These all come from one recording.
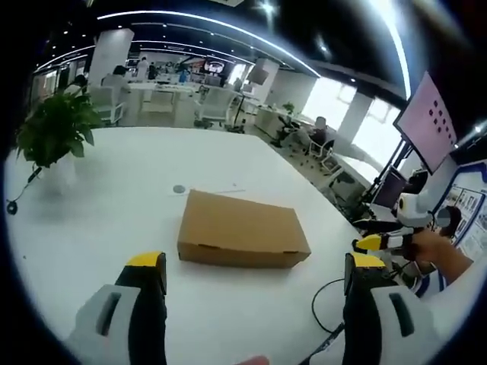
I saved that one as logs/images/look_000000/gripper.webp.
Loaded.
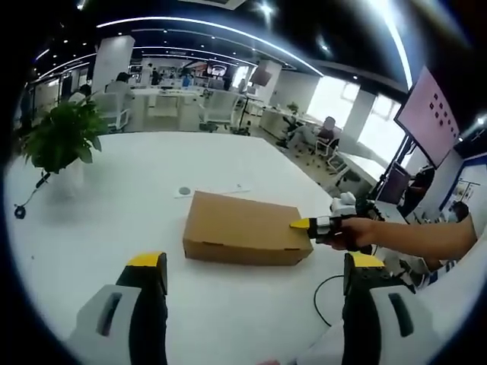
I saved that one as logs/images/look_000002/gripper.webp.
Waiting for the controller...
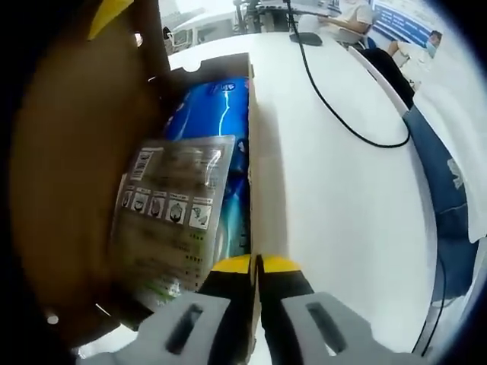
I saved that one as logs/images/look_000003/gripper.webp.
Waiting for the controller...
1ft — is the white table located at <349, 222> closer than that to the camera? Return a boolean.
true

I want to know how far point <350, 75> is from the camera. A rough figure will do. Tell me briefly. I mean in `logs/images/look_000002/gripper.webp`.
Maybe 12ft.

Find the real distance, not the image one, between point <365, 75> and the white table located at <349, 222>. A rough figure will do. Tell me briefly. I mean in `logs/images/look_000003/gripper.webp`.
Somewhere around 1ft.

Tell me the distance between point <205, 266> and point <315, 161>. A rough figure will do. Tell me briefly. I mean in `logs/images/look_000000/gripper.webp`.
About 12ft, straight-line.

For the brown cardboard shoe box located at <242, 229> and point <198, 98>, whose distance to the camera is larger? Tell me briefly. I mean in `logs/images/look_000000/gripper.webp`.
Looks like point <198, 98>.

